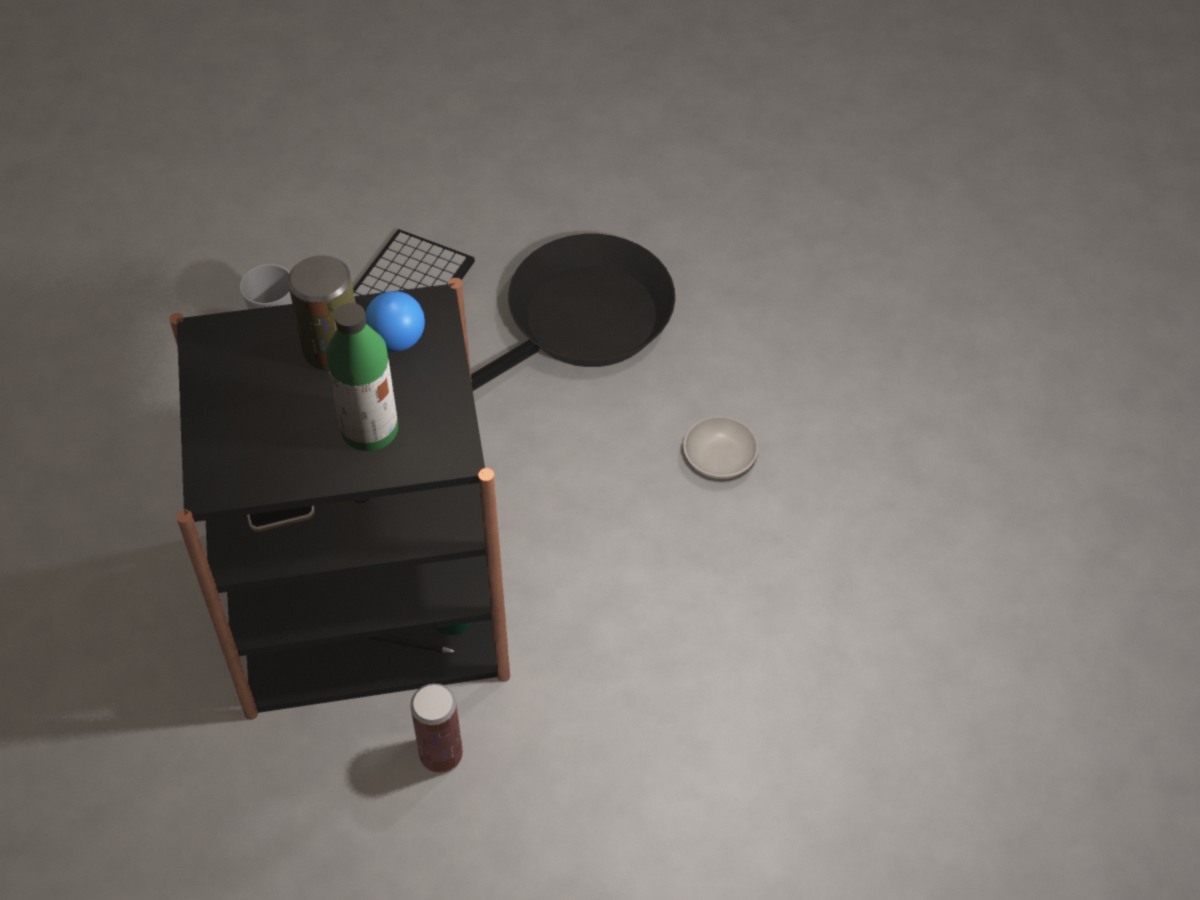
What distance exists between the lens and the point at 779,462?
2398mm

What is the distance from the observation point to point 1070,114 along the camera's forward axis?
2800 mm

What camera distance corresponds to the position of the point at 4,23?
2922 mm

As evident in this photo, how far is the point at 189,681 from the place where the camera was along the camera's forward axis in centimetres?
219.9

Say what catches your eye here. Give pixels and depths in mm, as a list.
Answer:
- bottle [361, 381]: 1771 mm
- ball [396, 319]: 1896 mm

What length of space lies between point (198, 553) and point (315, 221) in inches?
36.14

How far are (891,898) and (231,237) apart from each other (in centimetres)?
136.5

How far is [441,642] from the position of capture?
2217mm

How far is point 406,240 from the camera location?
261.5 centimetres

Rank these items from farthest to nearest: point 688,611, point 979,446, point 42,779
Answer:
1. point 979,446
2. point 688,611
3. point 42,779

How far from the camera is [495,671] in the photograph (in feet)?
7.194

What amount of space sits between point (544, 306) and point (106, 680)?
2.670 feet

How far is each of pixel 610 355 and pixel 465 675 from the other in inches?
21.71

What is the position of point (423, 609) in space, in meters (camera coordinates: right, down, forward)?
(-0.209, 0.189, 2.081)

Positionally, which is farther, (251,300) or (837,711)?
(251,300)

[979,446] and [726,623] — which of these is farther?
[979,446]

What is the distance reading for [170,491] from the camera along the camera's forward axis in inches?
93.24

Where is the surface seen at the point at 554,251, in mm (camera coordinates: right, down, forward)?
(-67, -291, 2580)
